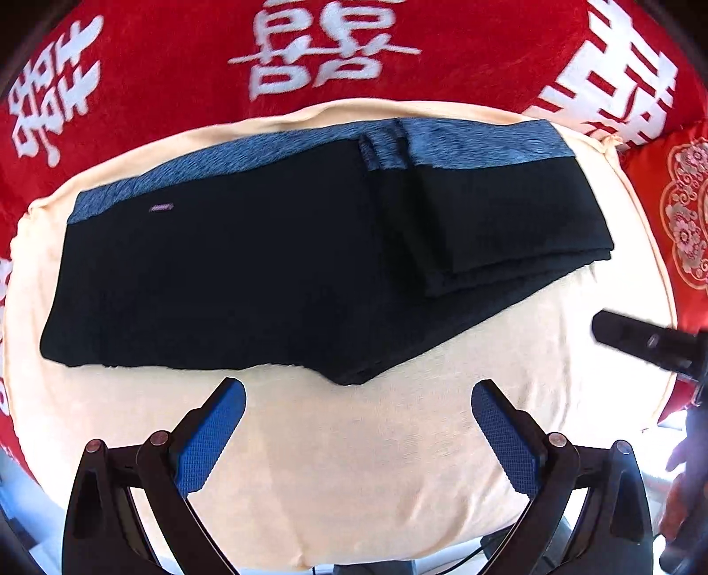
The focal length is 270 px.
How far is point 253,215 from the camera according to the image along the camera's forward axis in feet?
0.619

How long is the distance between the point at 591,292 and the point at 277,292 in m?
0.329

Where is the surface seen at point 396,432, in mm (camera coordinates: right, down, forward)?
(28, 93, 174)

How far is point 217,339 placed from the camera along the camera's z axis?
170 millimetres

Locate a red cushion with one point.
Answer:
(682, 212)

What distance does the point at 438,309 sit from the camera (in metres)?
0.184

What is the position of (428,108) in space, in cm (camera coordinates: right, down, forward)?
(7.3, -19.5, 22.3)

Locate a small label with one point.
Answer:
[162,207]

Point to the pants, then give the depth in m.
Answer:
(230, 283), 0.177 m

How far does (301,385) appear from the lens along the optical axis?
173mm

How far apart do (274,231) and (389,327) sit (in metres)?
0.105

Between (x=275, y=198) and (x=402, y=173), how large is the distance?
4.17 inches

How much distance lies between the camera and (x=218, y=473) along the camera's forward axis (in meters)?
0.156

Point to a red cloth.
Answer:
(465, 53)

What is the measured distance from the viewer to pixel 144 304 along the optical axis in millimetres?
165

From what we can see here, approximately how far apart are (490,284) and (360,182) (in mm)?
130

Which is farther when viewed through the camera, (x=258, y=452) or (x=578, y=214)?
(x=578, y=214)

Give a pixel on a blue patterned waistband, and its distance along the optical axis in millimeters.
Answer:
(248, 159), 211 millimeters

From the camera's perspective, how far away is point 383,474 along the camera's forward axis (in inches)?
6.65

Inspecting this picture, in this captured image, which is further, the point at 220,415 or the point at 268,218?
the point at 268,218

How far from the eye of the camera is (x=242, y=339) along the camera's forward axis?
172 millimetres
